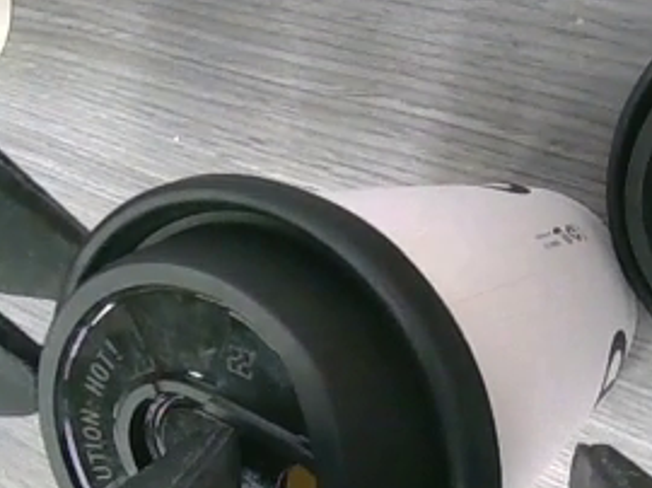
The photo places pixel (153, 373) at a depth of 6 in.
From where the picture was taken, pixel (177, 298) is about 6 in away.
In the real scene, pixel (153, 373) and pixel (409, 293) are separated by 2 in, point to point.
Looking at pixel (114, 431) and pixel (30, 163), the one further back is pixel (30, 163).
Measured from the camera, pixel (409, 293) is 5 in away.
The distance between the lens and pixel (286, 18) is 11 in.
